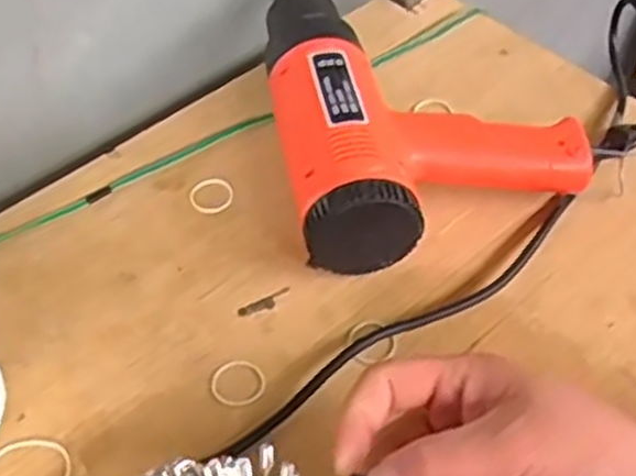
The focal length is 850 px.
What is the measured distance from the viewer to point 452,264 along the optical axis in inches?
21.26

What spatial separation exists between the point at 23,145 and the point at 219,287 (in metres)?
0.21

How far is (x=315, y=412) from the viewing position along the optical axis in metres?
0.46

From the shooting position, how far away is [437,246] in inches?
21.65

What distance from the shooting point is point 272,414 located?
0.47 m

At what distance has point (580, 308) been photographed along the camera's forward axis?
50.8cm

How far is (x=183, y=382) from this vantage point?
0.49 meters

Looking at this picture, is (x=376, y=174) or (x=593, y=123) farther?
(x=593, y=123)

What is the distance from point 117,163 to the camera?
1.999 ft

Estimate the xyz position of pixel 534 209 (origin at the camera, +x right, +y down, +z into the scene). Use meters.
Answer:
(0.143, -0.019, 0.559)

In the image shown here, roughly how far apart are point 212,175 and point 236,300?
0.11 meters

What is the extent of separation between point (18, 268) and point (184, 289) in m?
0.11

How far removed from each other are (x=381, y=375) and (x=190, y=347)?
0.16 meters

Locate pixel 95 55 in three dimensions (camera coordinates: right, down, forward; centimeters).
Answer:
(-16.2, -13.3, 62.8)

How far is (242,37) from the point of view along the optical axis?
723 millimetres

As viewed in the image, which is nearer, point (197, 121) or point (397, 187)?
point (397, 187)

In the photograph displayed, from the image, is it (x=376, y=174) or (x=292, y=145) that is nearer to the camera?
(x=376, y=174)

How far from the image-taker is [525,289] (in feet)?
1.69

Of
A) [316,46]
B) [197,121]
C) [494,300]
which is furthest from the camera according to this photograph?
[197,121]

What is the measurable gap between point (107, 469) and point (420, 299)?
204mm

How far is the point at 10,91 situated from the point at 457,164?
0.31 metres

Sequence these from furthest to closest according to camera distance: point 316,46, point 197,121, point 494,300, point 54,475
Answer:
point 197,121
point 316,46
point 494,300
point 54,475

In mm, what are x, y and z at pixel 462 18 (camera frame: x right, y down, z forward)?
(119, -181, 695)
